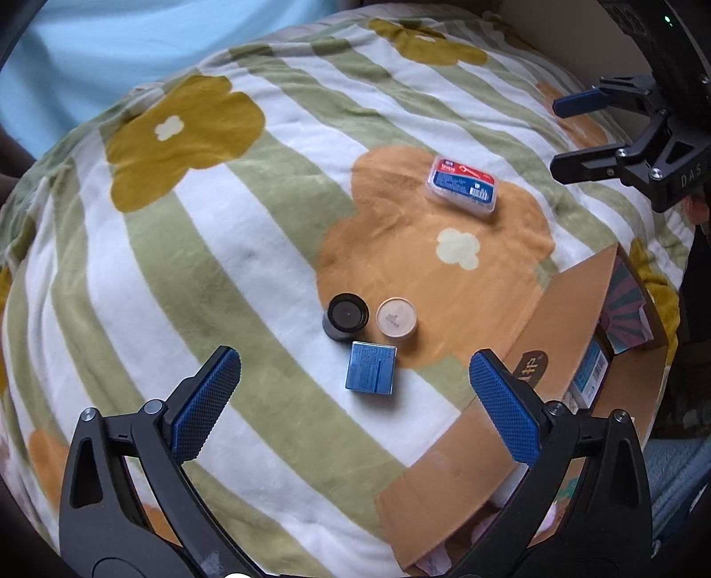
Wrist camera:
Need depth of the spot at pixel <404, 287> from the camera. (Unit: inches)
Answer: 10.0
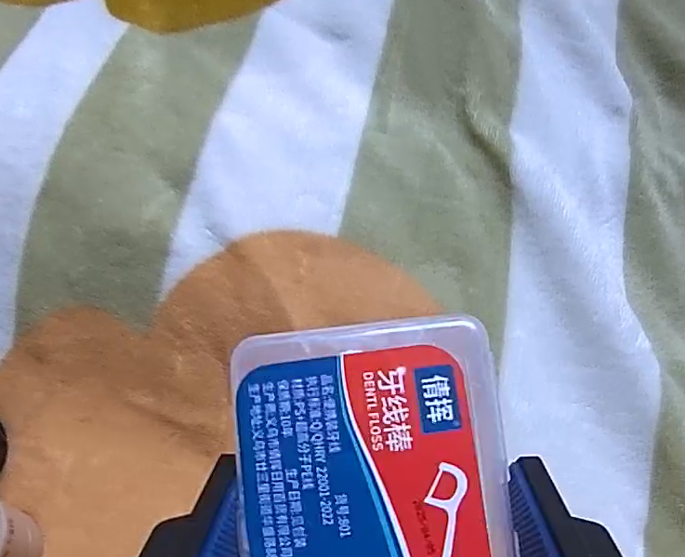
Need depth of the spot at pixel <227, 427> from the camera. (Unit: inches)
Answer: 8.1
